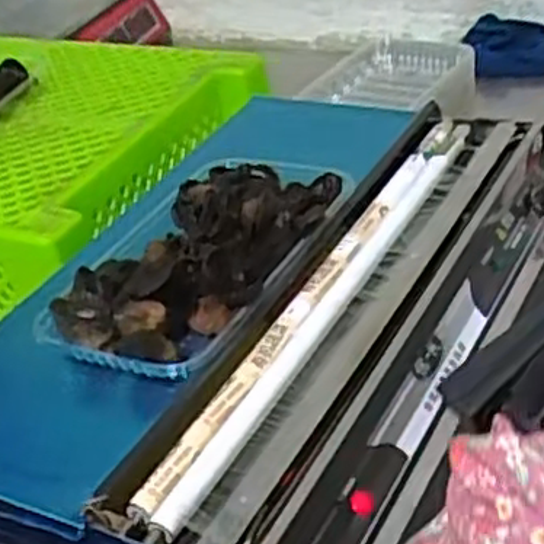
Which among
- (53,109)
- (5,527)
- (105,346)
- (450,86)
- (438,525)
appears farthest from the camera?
(450,86)

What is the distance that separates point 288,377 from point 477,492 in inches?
9.16

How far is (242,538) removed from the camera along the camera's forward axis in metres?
0.42

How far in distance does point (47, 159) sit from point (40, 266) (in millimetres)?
132

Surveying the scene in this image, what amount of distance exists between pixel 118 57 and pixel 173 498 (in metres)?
0.63

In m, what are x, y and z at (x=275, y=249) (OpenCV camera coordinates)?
(0.003, -0.014, 0.616)

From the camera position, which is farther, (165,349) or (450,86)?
(450,86)

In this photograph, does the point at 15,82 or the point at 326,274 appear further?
the point at 15,82

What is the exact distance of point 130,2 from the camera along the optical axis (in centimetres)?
157.2

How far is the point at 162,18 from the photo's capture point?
1.60 meters

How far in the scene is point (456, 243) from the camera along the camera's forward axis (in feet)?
2.00

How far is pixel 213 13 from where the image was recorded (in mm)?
1540

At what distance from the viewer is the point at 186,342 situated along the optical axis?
558 millimetres

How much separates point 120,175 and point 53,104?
134 millimetres

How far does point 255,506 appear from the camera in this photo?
439 millimetres

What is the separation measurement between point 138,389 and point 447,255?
0.22 metres

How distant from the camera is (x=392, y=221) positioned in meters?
0.66

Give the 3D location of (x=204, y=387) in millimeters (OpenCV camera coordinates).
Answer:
(-38, 66, 508)

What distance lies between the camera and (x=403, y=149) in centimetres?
72.0

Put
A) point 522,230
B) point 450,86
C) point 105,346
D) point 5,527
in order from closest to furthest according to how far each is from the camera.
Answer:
point 5,527 → point 105,346 → point 522,230 → point 450,86

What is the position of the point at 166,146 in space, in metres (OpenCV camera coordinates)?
(-0.100, -0.118, 0.880)

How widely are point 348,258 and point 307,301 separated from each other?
57 millimetres
